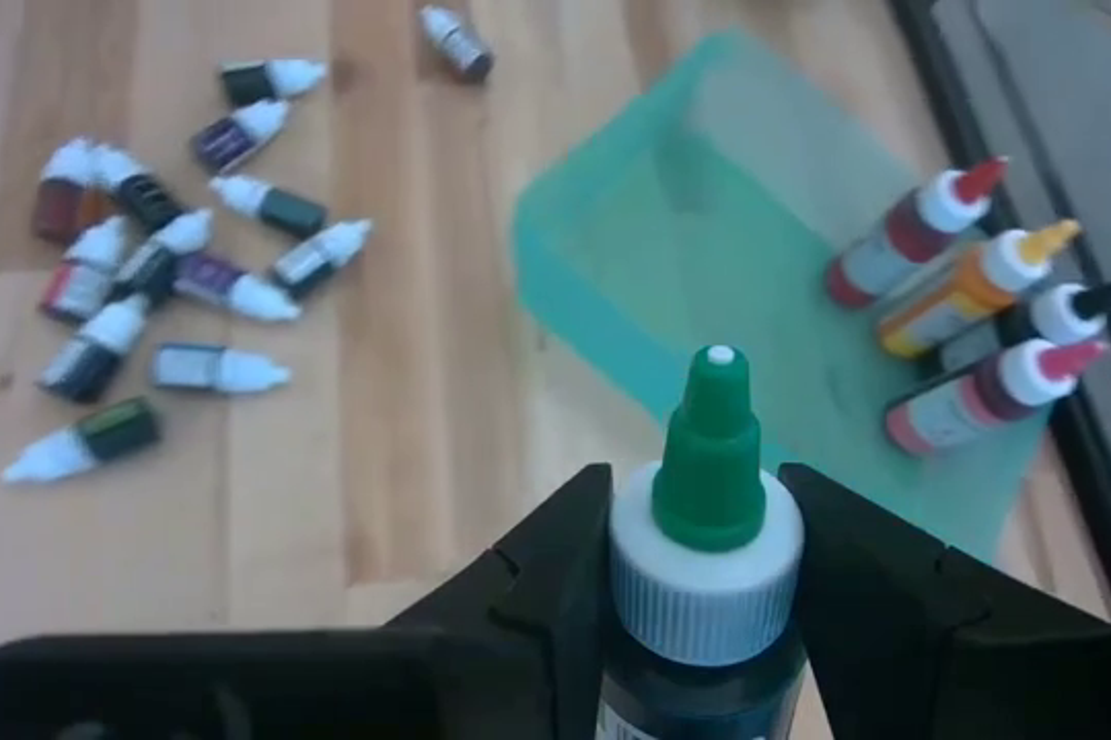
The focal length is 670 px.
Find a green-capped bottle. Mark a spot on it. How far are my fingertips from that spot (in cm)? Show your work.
Where the fingertips would meet: pixel (696, 487), depth: about 10.9 cm
Green-capped bottle: pixel (706, 539), depth: about 8.4 cm
Forward = object depth - fingertip depth = 8.4 - 10.9 = -2.5 cm
Right of the fingertips: about -0.1 cm
Down from the fingertips: about 0.2 cm
Distance = sqrt(forward^2 + right^2 + down^2) = sqrt((-2.5)^2 + (-0.1)^2 + 0.2^2) = 2.5 cm
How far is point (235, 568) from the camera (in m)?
0.26
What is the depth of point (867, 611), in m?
0.07
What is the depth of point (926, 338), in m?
0.37
